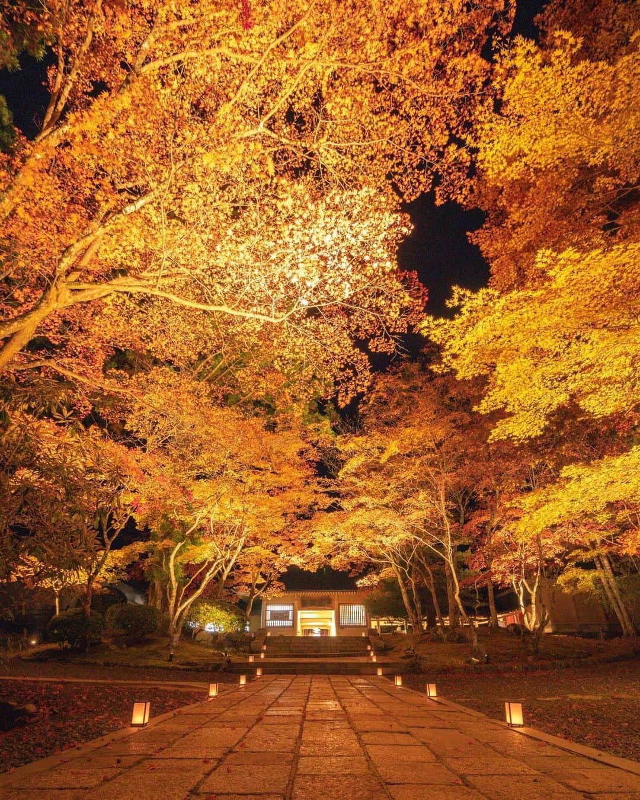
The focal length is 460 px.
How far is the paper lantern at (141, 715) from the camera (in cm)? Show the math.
Edges: (140, 701), (140, 727)
True size ≈ 26.9 cm
Apparent size = 727 - 701 = 26 px
Distance from the camera = focal length × true size / apparent size = 460 × 26.9 / 26 = 475.9 cm
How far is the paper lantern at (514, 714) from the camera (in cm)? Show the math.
Edges: (514, 702), (514, 727)
True size ≈ 27.3 cm
Apparent size = 727 - 702 = 25 px
Distance from the camera = focal length × true size / apparent size = 460 × 27.3 / 25 = 502.3 cm
